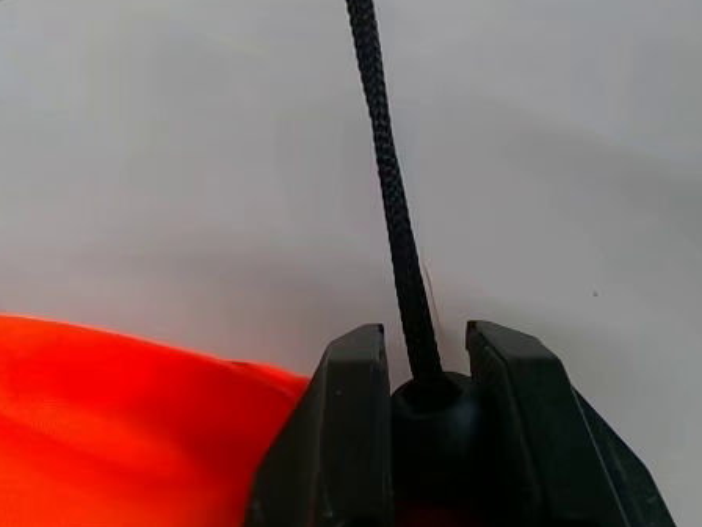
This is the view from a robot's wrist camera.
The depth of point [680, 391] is 10 centimeters.
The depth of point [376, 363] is 8 centimeters.
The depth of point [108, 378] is 12 centimeters.
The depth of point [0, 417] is 12 centimeters.
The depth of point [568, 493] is 6 centimeters.
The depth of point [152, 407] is 11 centimeters.
